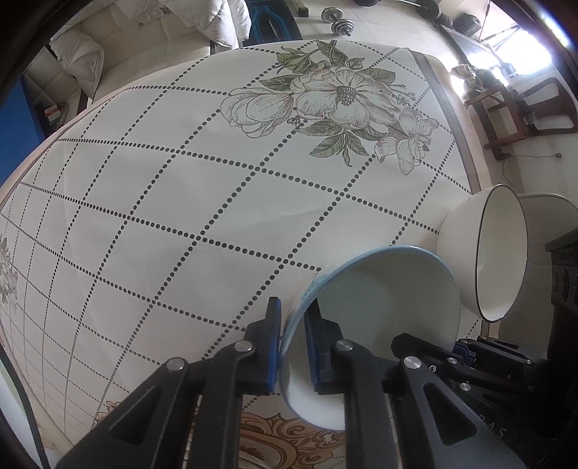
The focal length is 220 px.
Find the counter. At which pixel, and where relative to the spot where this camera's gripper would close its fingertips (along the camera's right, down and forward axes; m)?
[180, 201], offset (-0.073, -0.064, 0.003)

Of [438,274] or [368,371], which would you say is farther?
[438,274]

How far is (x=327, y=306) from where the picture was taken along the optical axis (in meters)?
0.143

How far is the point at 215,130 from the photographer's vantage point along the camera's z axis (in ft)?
0.436

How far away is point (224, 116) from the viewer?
13.3cm

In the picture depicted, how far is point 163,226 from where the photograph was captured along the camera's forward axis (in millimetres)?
133

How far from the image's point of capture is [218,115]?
0.132m

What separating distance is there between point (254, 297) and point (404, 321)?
109 mm

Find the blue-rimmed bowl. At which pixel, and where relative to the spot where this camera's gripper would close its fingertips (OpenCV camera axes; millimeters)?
(379, 307), offset (65, 10, 16)

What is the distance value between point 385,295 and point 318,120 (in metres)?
0.136

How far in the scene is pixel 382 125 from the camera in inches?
5.81

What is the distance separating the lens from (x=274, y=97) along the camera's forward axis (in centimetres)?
13.6

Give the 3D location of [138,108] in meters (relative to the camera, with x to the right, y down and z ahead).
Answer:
(-0.123, -0.112, 0.122)

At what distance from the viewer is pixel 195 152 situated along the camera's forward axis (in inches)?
5.21

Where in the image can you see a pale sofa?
(108, 47)

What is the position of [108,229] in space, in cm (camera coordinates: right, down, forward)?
(-13.9, -1.2, 12.6)

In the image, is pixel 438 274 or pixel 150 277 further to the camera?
pixel 150 277

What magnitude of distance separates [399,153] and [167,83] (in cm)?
19.8

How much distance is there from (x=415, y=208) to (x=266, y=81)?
0.154 m

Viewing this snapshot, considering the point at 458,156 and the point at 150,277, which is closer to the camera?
the point at 150,277
